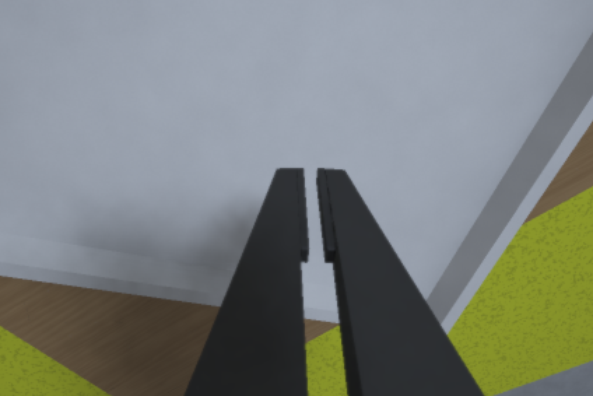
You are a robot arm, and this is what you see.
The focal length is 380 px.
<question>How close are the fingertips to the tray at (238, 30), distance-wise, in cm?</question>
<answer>6.6 cm</answer>
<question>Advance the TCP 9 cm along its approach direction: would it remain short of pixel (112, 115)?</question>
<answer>no</answer>
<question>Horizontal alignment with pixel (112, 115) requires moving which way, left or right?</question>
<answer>left</answer>
